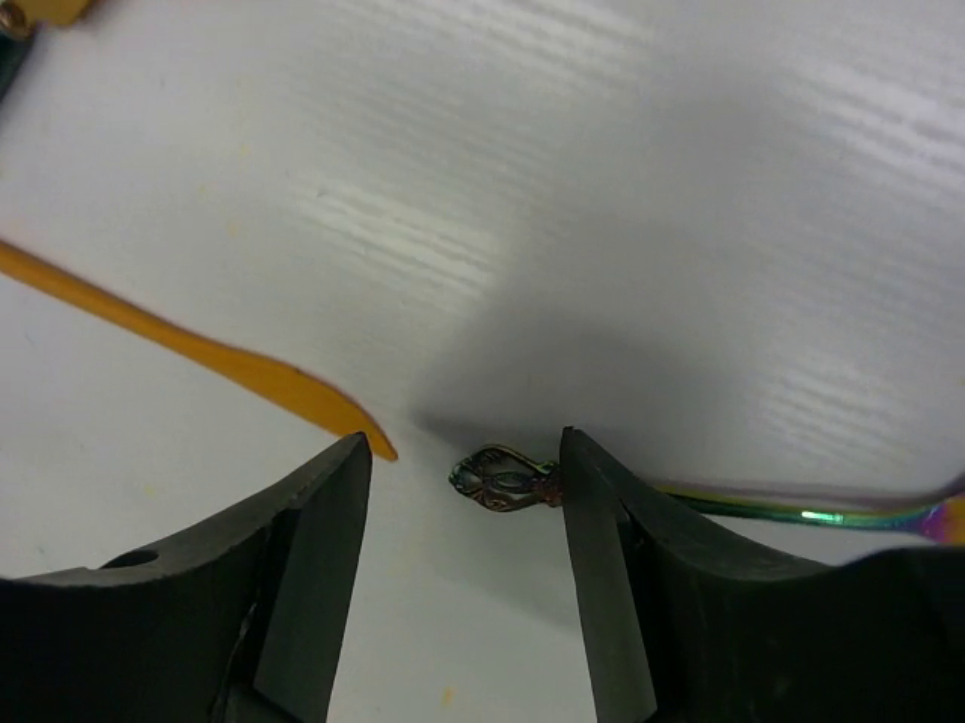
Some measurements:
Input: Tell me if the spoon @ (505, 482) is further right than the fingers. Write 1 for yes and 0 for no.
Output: 1
